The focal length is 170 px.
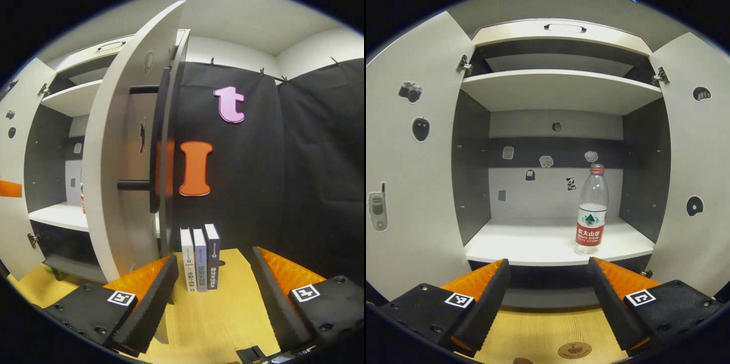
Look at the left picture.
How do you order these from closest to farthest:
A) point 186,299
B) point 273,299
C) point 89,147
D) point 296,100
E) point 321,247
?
point 273,299
point 89,147
point 186,299
point 321,247
point 296,100

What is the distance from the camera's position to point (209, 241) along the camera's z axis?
445 millimetres

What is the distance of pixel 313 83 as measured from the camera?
539 millimetres

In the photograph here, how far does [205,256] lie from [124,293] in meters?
0.44

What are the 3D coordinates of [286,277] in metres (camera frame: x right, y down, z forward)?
(0.067, 0.075, 0.073)

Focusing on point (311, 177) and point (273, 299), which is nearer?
point (273, 299)

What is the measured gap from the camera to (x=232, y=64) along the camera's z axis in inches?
33.93

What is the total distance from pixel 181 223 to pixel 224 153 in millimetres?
470

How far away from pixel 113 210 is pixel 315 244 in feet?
3.14

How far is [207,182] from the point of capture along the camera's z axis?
2.638 ft

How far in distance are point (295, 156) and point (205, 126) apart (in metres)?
0.56

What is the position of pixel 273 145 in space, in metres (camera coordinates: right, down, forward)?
(0.525, -0.248, 0.808)

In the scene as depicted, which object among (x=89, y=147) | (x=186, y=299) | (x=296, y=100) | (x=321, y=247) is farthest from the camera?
(x=296, y=100)

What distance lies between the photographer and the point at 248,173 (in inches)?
32.00

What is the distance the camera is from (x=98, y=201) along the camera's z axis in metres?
0.10

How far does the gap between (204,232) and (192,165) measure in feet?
1.25

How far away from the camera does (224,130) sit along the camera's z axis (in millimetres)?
796

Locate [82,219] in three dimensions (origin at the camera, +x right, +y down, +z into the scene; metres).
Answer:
(-0.305, 0.122, 0.405)

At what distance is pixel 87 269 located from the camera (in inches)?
16.73

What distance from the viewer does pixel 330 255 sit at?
0.47 meters

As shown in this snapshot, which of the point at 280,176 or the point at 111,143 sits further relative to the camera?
the point at 280,176

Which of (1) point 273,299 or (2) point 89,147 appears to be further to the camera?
(2) point 89,147

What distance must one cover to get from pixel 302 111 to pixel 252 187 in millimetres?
637
